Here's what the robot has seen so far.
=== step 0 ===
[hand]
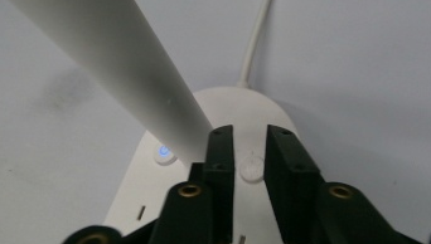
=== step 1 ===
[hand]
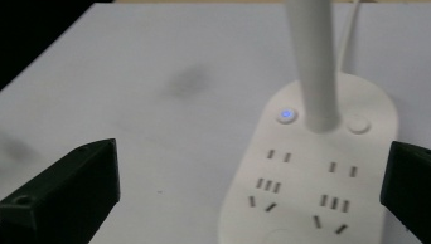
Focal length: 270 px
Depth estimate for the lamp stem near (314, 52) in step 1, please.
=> 14.3 centimeters.
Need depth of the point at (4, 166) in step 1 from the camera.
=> 37.9 centimeters.
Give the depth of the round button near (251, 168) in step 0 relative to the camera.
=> 13.9 centimeters.
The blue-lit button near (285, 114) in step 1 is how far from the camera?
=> 21.5 centimeters.
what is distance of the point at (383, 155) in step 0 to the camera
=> 15.4 centimeters.
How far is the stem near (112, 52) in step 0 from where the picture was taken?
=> 6.7 centimeters.
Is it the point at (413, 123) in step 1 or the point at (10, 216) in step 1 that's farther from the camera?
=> The point at (413, 123) in step 1.
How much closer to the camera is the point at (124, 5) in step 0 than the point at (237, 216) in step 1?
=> 12.0 centimeters.
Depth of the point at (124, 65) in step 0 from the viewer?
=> 7.0 centimeters.
